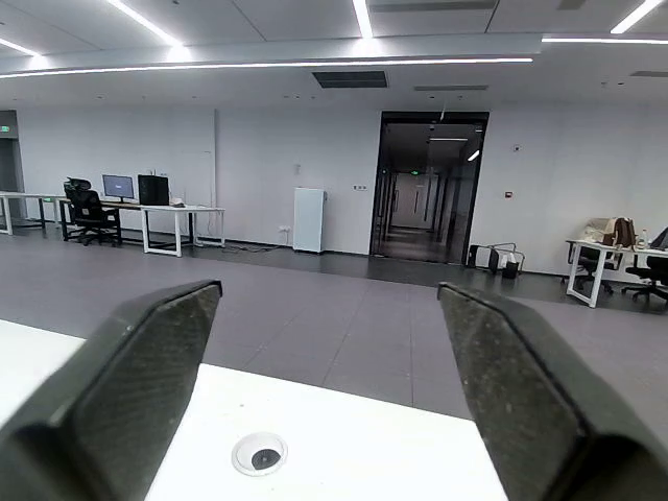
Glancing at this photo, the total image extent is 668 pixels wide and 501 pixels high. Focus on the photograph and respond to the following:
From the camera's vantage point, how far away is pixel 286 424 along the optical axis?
0.372 m

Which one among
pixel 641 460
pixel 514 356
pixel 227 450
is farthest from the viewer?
pixel 227 450

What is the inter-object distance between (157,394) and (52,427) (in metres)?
0.023

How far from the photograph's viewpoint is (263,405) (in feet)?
1.321

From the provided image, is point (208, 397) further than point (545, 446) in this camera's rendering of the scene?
Yes

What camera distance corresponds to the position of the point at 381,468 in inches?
12.66

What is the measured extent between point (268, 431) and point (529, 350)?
35.8 cm

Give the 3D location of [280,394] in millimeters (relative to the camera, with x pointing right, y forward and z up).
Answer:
(-71, 428, -169)

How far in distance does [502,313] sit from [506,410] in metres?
0.020

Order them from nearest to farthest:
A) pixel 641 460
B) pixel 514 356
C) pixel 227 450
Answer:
pixel 641 460 → pixel 514 356 → pixel 227 450

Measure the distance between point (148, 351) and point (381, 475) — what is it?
1.054 feet

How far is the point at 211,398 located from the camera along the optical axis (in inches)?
16.10

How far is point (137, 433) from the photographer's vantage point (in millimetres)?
63

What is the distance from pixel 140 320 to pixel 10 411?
45.7cm

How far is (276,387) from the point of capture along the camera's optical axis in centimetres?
44.1

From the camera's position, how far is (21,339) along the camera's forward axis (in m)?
0.516

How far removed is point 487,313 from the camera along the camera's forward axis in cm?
7.5

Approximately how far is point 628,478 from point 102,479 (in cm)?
8.5

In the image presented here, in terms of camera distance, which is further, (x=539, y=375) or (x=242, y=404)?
(x=242, y=404)

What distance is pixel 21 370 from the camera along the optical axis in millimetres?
435

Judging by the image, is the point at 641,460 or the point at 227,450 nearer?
the point at 641,460

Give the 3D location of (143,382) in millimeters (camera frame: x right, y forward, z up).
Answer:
(-38, 64, -23)

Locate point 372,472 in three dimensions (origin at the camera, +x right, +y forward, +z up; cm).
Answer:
(3.9, 31.6, -20.3)
